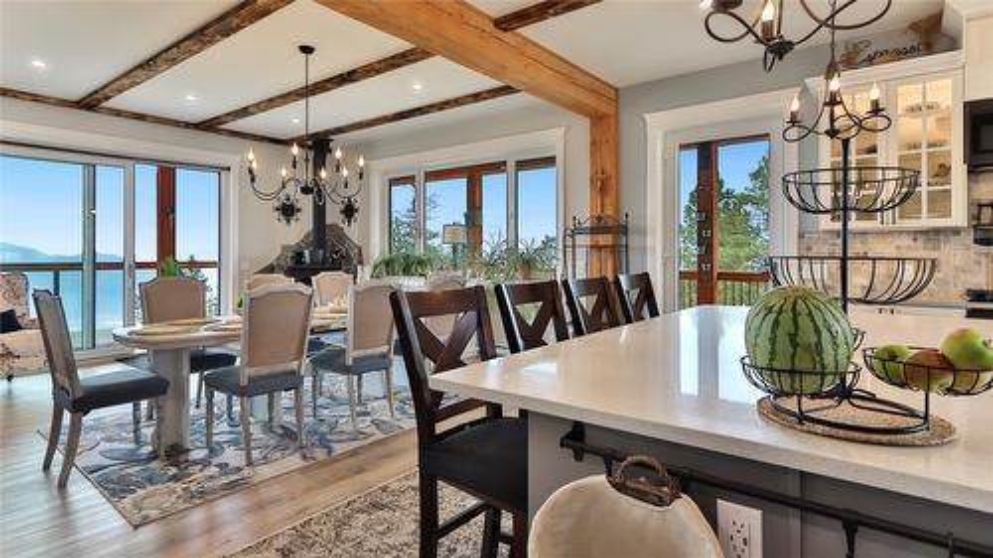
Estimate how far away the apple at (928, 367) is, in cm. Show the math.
Edges: (903, 369), (953, 369)
Physical size: about 6.9 cm
Size in the image = 953 - 903 = 50 px
Focal length: about 540 px
Depth = focal length * physical size / size in the image = 540 * 6.9 / 50 = 74.5 cm
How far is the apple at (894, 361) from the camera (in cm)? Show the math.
Edges: (872, 352), (913, 352)
Physical size: about 5.8 cm
Size in the image = 913 - 872 = 41 px
Depth = focal length * physical size / size in the image = 540 * 5.8 / 41 = 76.4 cm
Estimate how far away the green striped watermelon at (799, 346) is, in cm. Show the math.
Edges: (743, 337), (856, 337)
Physical size: about 16.4 cm
Size in the image = 856 - 743 = 113 px
Depth = focal length * physical size / size in the image = 540 * 16.4 / 113 = 78.4 cm
